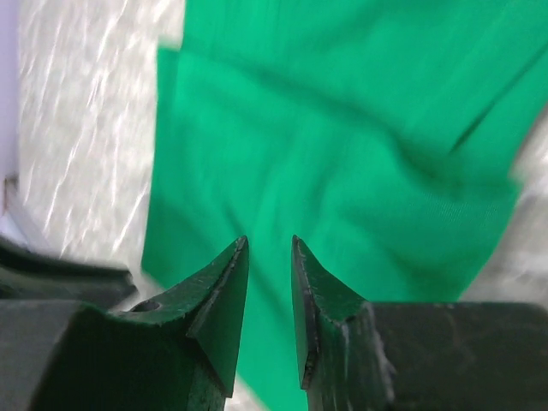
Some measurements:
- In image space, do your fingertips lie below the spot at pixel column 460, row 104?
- Yes.
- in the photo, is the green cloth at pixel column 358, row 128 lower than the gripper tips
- No.
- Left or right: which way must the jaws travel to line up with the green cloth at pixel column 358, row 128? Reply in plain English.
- Measured against the claw, the green cloth at pixel column 358, row 128 lies right.
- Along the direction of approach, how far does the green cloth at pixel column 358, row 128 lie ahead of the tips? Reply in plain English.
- To be level with the green cloth at pixel column 358, row 128, the gripper must still advance 2.4 in.
